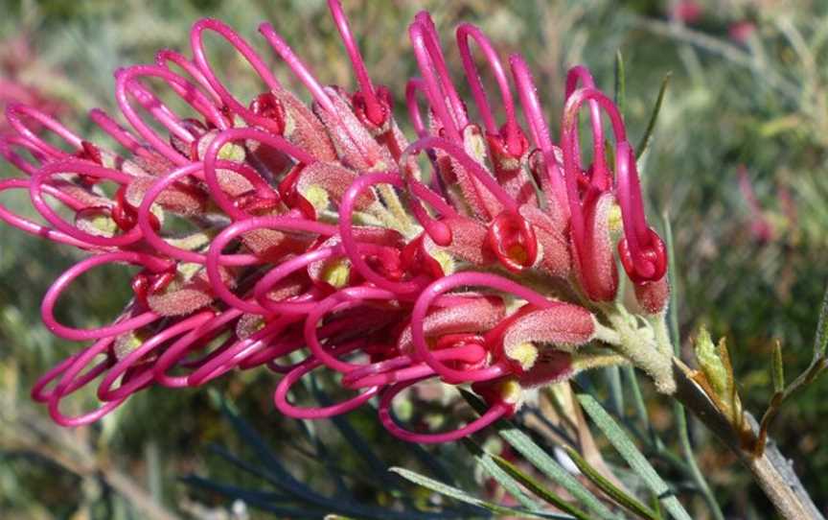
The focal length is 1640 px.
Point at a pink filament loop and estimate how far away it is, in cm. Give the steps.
Position in the image: (574, 153)
Edges: (580, 260), (591, 89)
Size in the image = sqrt((591 - 580)^2 + (260 - 89)^2) = 171 px
Actual size ≈ 1.7 cm
Distance from the camera = focal length * actual size / size in the image = 1640 * 1.7 / 171 = 16.3 cm
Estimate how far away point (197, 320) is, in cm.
17.2
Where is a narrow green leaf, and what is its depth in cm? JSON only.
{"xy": [653, 117], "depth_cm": 16.9}
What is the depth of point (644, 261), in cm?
16.2
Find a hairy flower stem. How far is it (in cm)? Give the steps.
Position in the image: (645, 347)
Edges: (613, 308), (675, 390)
Size in the image = sqrt((675 - 613)^2 + (390 - 308)^2) = 103 px
Actual size ≈ 1.0 cm
Distance from the camera = focal length * actual size / size in the image = 1640 * 1.0 / 103 = 15.9 cm
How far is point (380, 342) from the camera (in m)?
0.172
